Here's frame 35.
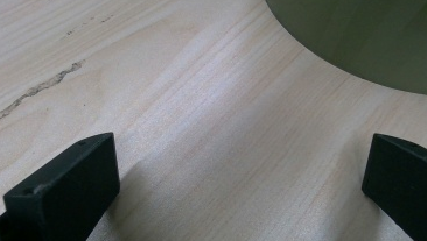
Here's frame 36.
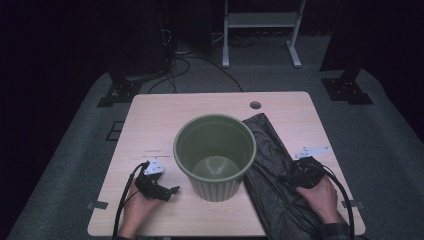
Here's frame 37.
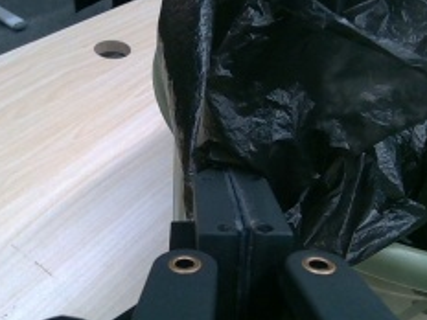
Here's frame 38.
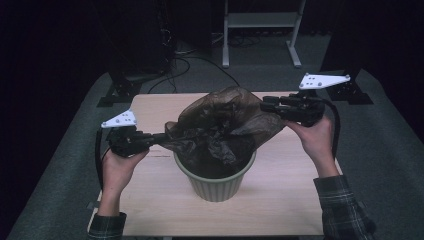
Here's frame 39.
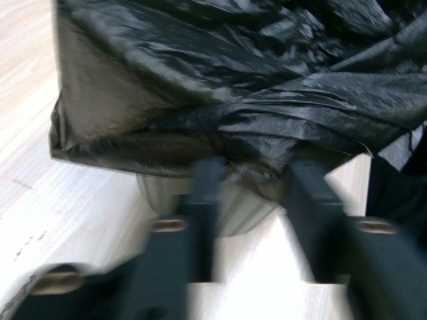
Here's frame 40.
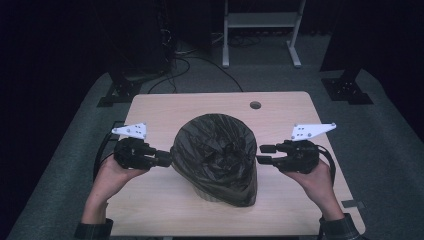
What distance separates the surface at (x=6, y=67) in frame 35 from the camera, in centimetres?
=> The camera's distance to the surface at (x=6, y=67) in frame 35 comes out to 12.4 cm.
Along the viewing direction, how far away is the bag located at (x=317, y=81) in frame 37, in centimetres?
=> The image puts the bag located at (x=317, y=81) in frame 37 at a depth of 10.7 cm.
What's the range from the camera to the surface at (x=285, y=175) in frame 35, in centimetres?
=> From the lens, the surface at (x=285, y=175) in frame 35 is about 9.8 cm away.
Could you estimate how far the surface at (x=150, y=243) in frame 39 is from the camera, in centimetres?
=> In camera coordinates, the surface at (x=150, y=243) in frame 39 has a depth of 6.3 cm.
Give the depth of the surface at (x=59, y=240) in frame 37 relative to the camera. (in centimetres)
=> The surface at (x=59, y=240) in frame 37 sits 32.3 cm from the camera.
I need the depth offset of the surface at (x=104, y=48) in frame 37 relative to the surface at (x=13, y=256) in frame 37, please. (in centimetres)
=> The range offset of the surface at (x=104, y=48) in frame 37 beyond the surface at (x=13, y=256) in frame 37 is 23.9 cm.
